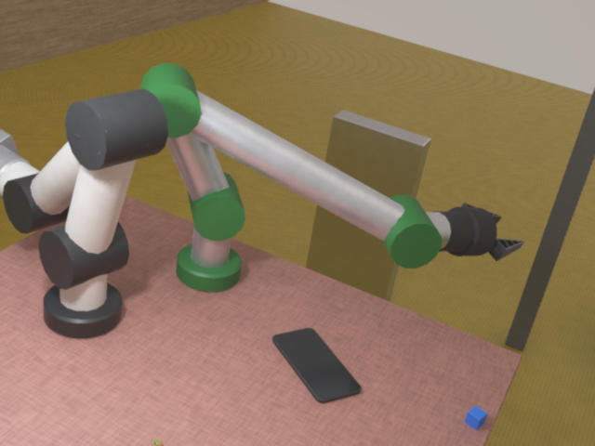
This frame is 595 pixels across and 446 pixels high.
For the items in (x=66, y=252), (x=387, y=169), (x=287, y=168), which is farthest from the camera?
(x=387, y=169)

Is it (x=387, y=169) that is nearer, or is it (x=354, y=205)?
(x=354, y=205)

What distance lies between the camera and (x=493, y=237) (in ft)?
4.435

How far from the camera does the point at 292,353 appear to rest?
1205 millimetres

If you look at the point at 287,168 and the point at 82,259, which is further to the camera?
the point at 287,168

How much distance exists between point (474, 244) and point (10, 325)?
28.92 inches

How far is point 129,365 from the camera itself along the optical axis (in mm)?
1141

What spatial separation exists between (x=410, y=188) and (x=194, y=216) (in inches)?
52.74

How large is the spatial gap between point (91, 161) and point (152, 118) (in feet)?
0.299

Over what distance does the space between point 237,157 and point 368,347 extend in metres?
0.359

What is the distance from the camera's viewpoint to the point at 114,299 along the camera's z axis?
1210mm

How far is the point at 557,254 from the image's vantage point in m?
2.492

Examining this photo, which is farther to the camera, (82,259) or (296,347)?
(296,347)

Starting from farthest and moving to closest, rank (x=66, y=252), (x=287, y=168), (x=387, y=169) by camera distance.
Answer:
(x=387, y=169) → (x=287, y=168) → (x=66, y=252)

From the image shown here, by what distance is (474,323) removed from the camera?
278.5 cm

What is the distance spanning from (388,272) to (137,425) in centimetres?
167.8

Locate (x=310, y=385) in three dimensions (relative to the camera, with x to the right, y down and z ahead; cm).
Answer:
(1.8, 23.1, 115.0)

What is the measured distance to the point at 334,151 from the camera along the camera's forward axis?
255.6 cm

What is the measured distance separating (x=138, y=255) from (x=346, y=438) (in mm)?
512

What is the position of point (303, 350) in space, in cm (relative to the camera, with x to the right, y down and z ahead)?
(0.9, 19.2, 121.4)

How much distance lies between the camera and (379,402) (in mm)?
1152

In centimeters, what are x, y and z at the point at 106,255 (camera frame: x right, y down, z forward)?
(-27.0, 4.5, 113.9)

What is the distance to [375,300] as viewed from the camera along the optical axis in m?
1.373
